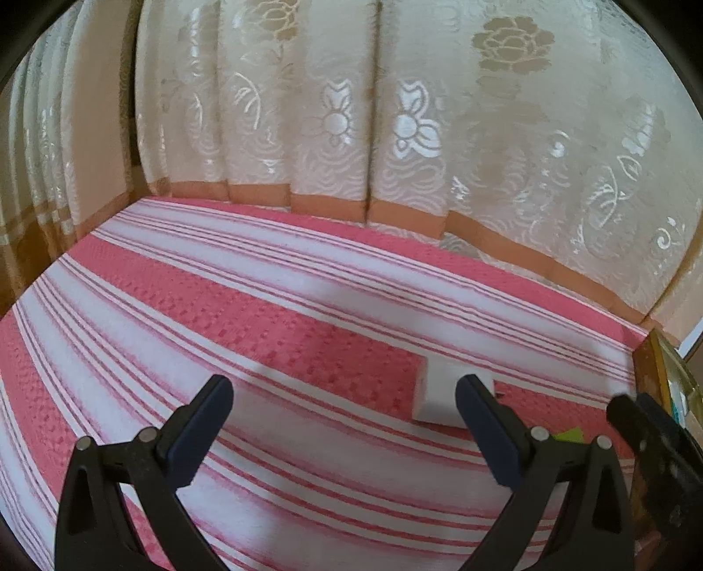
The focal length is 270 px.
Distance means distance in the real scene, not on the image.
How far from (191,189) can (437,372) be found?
0.395 meters

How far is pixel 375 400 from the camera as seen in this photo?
0.152m

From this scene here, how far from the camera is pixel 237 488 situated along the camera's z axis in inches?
4.03

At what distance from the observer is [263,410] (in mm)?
138

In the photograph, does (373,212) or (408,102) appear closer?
(408,102)

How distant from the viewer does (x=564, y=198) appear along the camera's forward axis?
0.203m

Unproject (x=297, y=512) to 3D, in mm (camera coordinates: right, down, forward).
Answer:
(-22, 102, 99)

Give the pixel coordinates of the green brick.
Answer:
(571, 435)

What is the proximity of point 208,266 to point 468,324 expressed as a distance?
238 millimetres

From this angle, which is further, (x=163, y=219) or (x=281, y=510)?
(x=163, y=219)

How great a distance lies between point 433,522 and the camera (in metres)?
0.097

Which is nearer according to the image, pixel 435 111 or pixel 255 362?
pixel 255 362

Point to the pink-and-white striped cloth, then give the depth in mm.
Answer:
[264,308], 198 mm

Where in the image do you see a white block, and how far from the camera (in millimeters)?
(435, 391), 136 millimeters

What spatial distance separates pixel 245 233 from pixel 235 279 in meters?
0.083

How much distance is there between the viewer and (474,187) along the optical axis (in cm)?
25.9

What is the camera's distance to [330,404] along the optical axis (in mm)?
147

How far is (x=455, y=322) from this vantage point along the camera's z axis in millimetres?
210

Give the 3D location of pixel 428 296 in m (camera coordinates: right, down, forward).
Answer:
(0.075, -0.003, 0.230)

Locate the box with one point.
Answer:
[650,369]

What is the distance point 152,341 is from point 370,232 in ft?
0.813
